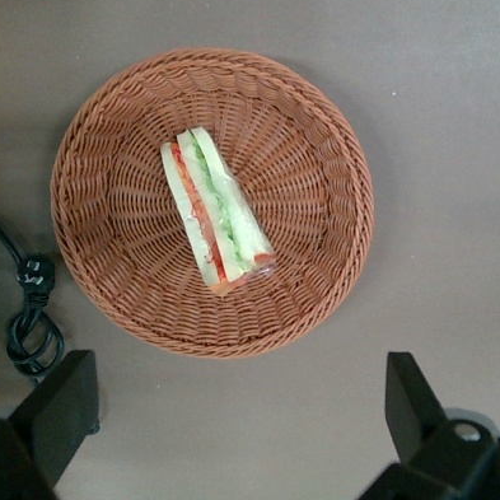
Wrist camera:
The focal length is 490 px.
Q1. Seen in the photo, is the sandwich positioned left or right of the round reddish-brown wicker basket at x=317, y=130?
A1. left

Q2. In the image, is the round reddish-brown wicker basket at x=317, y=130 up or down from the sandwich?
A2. up

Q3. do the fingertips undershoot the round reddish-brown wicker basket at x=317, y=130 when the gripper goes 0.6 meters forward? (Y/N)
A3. N

